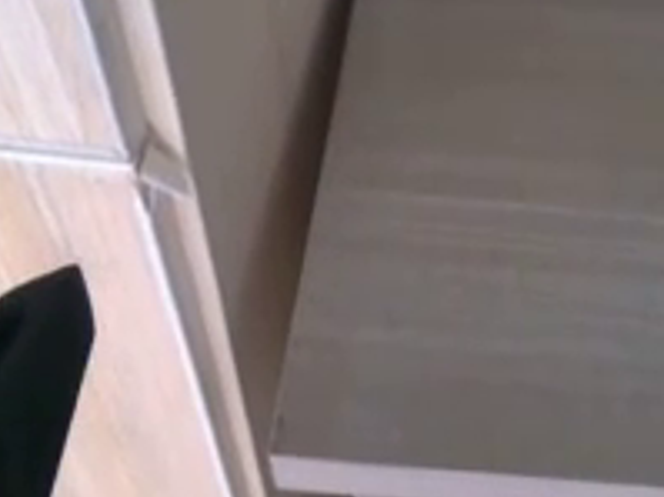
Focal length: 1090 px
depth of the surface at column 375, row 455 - 41 cm
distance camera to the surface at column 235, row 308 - 46 cm
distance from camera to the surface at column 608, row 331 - 44 cm
